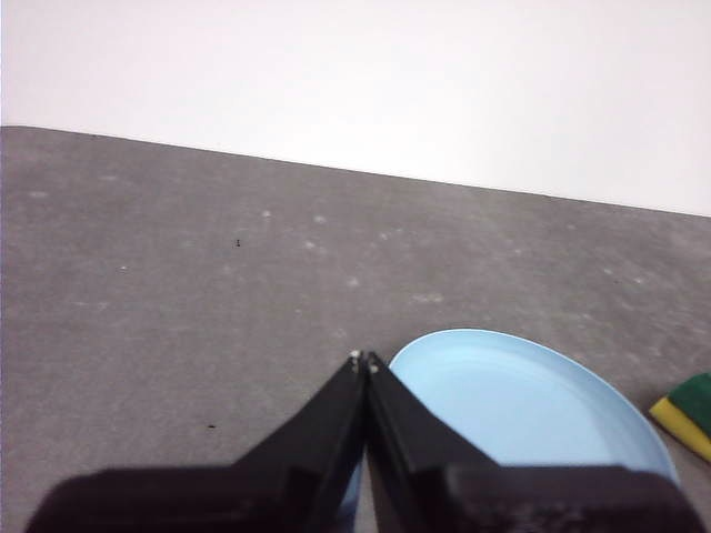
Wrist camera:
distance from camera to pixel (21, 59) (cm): 64.6
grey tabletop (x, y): (167, 290)
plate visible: True.
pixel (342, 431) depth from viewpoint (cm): 9.2
